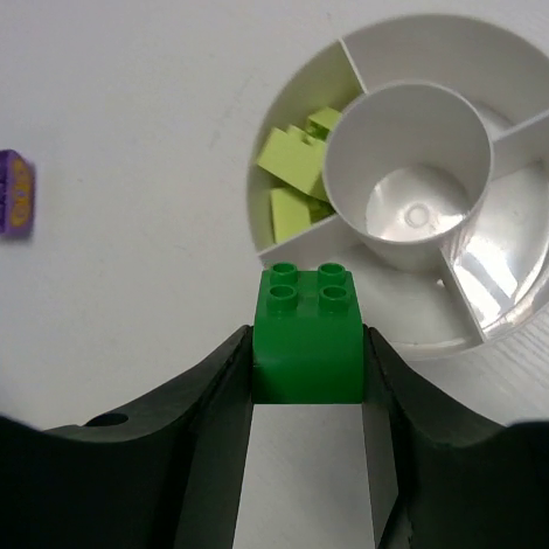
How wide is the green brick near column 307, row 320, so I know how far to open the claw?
0.031 meters
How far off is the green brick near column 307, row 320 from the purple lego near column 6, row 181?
0.321 meters
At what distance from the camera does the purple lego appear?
0.337 meters
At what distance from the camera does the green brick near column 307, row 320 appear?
0.136 meters
